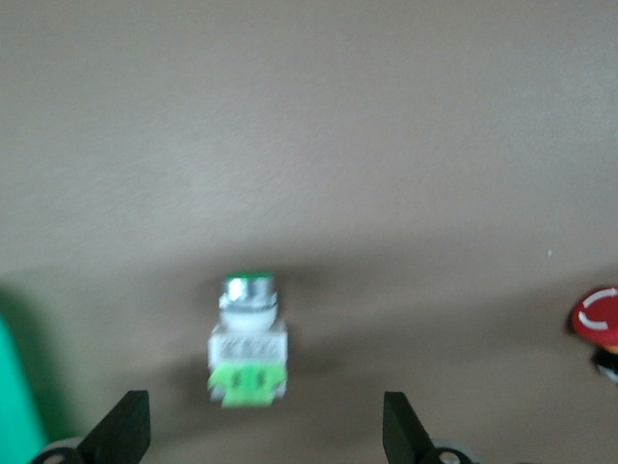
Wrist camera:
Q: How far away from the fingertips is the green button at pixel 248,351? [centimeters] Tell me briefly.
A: Something like 2.6 centimetres.
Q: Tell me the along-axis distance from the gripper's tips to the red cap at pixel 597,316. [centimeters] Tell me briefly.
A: About 5.0 centimetres along the axis.
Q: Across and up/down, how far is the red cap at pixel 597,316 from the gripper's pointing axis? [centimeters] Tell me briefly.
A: It's 17.4 centimetres to the right and 2.3 centimetres up.
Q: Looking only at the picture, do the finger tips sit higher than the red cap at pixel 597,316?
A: No.
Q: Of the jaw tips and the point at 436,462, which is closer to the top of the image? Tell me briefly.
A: The jaw tips are closer to the top edge than the point at 436,462.
